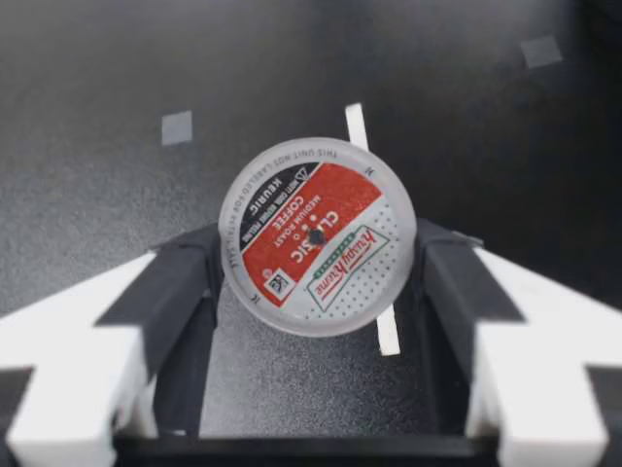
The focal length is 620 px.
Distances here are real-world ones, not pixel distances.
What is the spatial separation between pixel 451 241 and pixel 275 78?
0.29 metres

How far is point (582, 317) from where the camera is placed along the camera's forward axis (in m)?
0.07

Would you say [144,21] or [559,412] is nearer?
[559,412]

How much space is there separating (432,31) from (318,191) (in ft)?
0.93

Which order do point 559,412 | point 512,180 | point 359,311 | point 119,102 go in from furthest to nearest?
point 119,102 > point 512,180 > point 359,311 > point 559,412

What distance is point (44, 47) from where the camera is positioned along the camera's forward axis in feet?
1.41

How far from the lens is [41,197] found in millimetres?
373

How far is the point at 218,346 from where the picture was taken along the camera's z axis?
0.31 m

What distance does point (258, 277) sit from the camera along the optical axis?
123mm

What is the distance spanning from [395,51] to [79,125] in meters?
0.20

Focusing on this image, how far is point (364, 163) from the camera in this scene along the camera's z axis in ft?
0.39

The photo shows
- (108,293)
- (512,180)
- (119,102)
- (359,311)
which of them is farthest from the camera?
(119,102)

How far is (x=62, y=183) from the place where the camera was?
0.38 m

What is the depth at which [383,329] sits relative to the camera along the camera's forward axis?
29.6 cm

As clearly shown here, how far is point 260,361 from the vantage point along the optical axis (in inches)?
11.85

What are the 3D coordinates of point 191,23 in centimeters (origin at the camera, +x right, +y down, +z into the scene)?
(-7.7, -14.6, 41.2)

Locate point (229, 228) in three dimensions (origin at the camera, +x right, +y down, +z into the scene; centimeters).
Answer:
(-1.6, -0.3, 12.4)

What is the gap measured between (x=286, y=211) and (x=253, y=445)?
0.216 feet

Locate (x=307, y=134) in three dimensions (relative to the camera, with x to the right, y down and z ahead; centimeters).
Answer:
(0.0, -6.2, 35.5)

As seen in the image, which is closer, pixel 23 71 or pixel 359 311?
pixel 359 311

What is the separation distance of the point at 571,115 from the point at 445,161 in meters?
0.07

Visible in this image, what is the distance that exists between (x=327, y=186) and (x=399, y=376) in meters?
0.18
